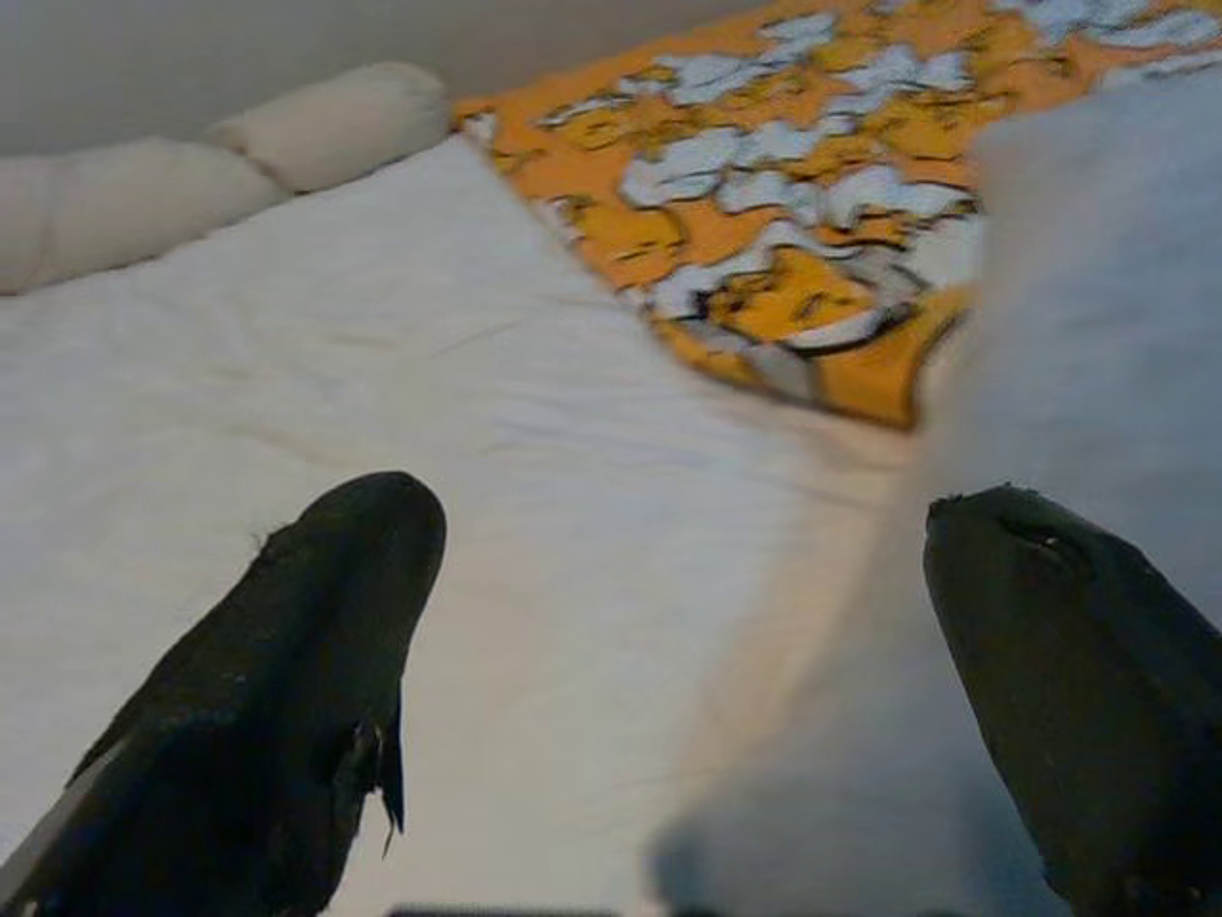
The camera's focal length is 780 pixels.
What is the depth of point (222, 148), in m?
0.993
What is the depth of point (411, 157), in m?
1.003
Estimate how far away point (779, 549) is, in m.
0.387
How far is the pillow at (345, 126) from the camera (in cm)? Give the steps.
True size ≈ 25.8 cm
Opposite edges: (257, 162), (441, 88)
Apparent size = √((441 − 257)² + (162 − 88)²) = 198 px
Distance from the camera = focal length × true size / apparent size = 780 × 25.8 / 198 = 101.6 cm
